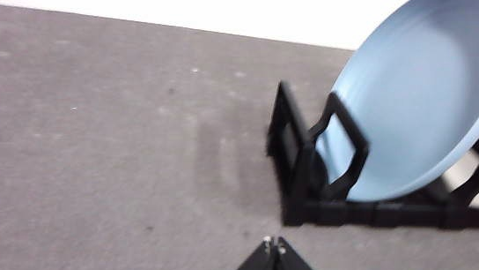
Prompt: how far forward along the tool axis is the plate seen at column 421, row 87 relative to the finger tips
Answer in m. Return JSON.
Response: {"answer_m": 0.243}

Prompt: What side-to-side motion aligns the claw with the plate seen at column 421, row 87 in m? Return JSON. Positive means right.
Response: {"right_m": 0.130}

